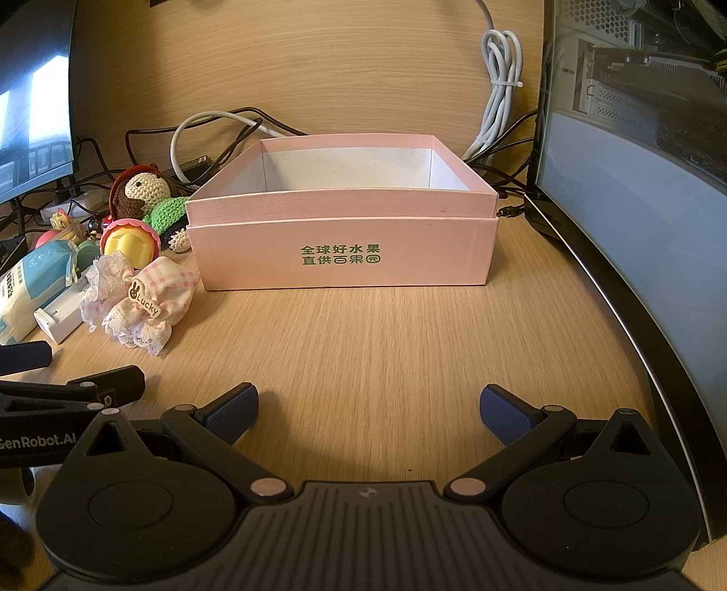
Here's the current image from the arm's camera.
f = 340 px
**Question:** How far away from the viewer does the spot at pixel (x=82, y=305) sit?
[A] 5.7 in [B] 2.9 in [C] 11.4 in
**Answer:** A

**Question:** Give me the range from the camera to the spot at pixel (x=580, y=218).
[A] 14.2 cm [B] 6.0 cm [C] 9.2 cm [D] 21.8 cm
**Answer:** D

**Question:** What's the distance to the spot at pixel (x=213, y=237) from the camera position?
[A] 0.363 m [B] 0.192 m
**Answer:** B

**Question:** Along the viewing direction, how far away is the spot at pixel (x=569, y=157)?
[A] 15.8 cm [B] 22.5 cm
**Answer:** B

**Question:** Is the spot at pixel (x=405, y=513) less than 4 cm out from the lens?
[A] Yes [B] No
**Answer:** B

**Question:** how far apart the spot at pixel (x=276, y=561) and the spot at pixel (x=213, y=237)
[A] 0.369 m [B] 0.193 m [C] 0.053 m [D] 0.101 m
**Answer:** B

